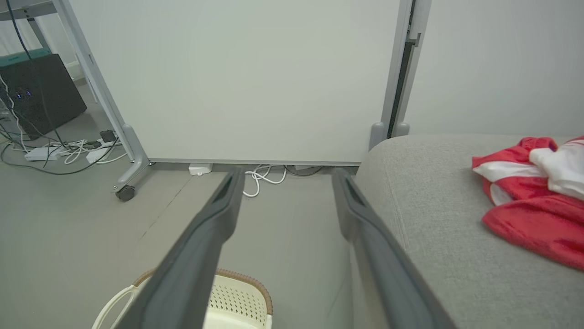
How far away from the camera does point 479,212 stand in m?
0.261

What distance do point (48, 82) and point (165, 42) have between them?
1572 millimetres

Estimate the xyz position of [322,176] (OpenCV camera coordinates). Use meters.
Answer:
(0.134, 0.057, 0.915)

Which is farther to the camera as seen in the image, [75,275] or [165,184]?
[165,184]

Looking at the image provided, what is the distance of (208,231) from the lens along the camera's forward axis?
0.244 feet

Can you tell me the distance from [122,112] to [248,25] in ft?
2.023

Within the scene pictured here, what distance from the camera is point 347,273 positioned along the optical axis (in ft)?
1.909

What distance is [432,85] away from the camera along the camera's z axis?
64.7 centimetres

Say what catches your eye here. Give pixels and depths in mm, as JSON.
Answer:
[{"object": "clothing", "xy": [534, 197], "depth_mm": 224}, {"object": "seat", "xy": [433, 206], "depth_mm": 287}]

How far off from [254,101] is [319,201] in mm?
416

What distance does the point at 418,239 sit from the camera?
261 mm

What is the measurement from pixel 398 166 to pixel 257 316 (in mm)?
415

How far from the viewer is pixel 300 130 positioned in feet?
2.622

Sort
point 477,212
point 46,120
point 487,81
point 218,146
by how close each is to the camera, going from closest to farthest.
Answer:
point 477,212 < point 487,81 < point 218,146 < point 46,120

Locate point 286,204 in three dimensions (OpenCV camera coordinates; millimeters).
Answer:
(-13, 150, 803)

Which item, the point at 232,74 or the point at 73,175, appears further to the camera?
the point at 73,175

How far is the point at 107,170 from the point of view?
105.4cm

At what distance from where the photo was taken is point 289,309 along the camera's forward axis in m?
0.523
